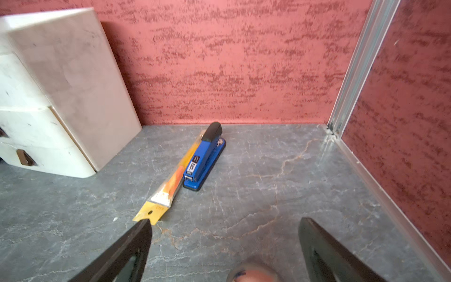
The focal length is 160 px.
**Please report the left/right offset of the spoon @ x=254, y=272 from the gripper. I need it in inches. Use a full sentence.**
I need to move sideways to line up with the spoon @ x=254, y=272, and the move is 1.4 in to the right.

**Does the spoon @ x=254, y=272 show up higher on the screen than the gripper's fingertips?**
No.

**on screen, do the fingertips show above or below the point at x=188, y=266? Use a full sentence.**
In the image, the fingertips are above the point at x=188, y=266.

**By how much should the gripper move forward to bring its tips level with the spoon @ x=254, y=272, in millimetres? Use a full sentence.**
The forward distance from the fingertips along the approach axis to the spoon @ x=254, y=272 is 38 mm.

